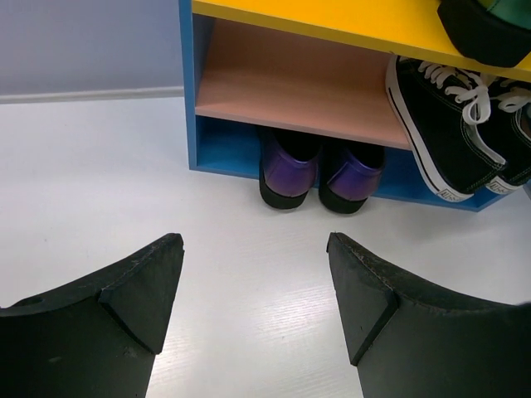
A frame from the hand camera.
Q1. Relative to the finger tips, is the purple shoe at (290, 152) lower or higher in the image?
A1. higher

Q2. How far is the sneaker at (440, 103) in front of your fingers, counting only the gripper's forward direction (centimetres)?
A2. 25 centimetres

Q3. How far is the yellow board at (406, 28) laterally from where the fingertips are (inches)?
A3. right by 5 inches

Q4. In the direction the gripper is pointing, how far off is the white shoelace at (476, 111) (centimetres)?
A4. 22 centimetres

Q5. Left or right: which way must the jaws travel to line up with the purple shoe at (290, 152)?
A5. right

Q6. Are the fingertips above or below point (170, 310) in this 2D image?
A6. above

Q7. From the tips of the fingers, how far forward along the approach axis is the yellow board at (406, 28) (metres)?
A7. 0.24 metres

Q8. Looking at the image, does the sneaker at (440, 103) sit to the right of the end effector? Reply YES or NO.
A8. YES

